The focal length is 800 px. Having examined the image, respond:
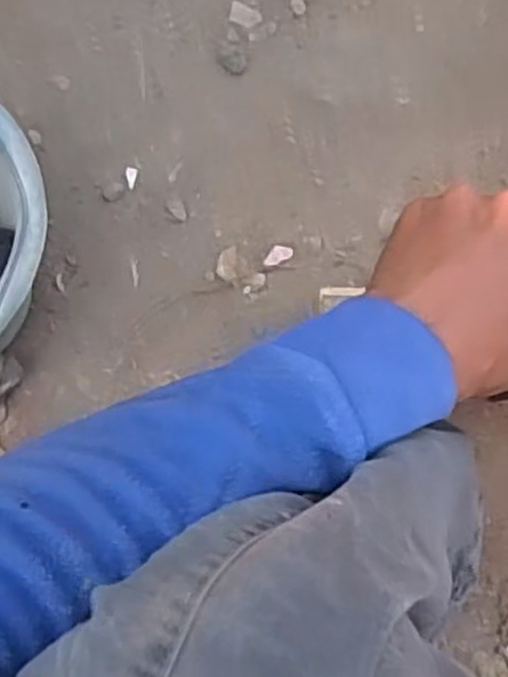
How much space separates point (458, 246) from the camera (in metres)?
0.371

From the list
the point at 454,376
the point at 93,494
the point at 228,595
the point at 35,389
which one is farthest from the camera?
the point at 35,389

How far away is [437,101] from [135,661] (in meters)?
0.628

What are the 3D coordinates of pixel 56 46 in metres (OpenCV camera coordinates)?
(-0.182, -0.268, 0.721)

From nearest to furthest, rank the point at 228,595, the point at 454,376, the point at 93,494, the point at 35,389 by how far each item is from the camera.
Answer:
the point at 228,595 → the point at 93,494 → the point at 454,376 → the point at 35,389

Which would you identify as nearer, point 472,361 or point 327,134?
point 472,361

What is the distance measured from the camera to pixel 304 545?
0.696ft

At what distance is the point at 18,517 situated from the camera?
9.20 inches

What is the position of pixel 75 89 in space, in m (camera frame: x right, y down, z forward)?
(-0.164, -0.228, 0.720)

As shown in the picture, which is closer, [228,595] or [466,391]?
[228,595]

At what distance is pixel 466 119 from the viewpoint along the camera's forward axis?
0.704 m

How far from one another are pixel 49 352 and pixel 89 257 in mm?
93

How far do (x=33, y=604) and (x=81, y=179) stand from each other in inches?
21.45

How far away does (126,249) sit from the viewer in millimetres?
710

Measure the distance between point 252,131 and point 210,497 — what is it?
497 mm

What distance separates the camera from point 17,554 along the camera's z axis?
0.745 feet

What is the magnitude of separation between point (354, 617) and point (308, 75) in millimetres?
596

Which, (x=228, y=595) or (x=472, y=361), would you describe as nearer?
(x=228, y=595)

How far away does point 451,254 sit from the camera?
1.214 feet

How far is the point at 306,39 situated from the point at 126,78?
0.540ft

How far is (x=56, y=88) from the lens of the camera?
719mm

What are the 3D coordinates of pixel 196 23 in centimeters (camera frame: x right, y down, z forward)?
(-5.3, -28.4, 72.0)

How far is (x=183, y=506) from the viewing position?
26.7 centimetres
